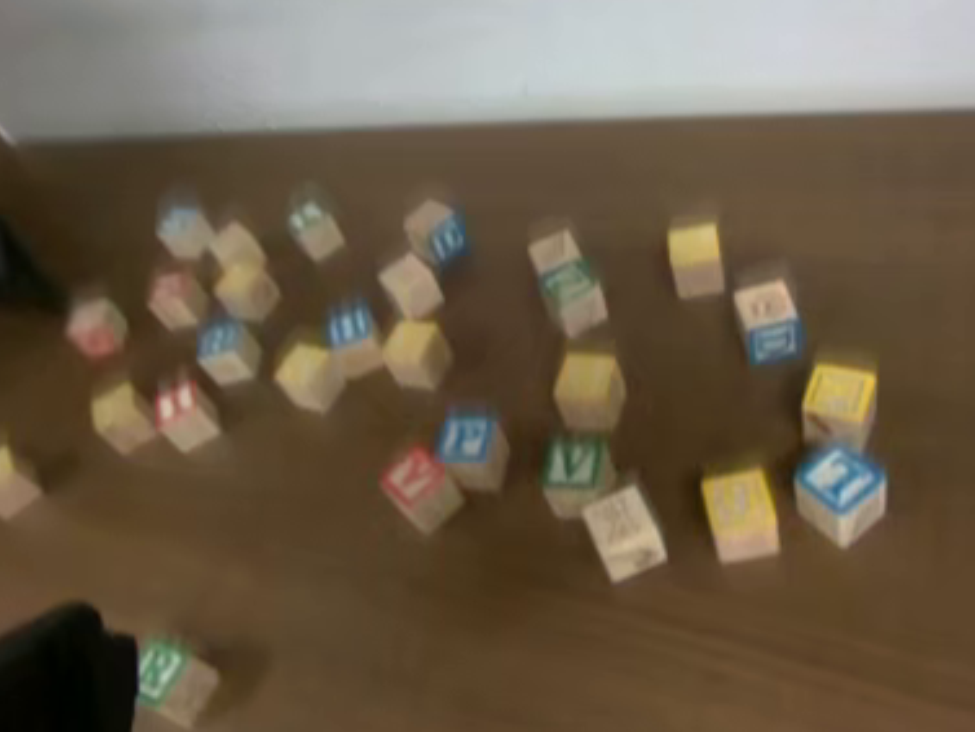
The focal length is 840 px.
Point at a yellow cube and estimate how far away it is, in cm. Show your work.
Pixel: (841, 397)
Opposite edges: (834, 440), (845, 365)
Apparent span = √((845 − 834)² + (440 − 365)²) = 76 px
Real span ≈ 3.9 cm
Distance from the camera = focal length × real span ÷ apparent span = 840 × 3.9 ÷ 76 = 43.1 cm
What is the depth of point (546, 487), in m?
0.44
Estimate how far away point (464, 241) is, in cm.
63.7
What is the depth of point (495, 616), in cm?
43.5
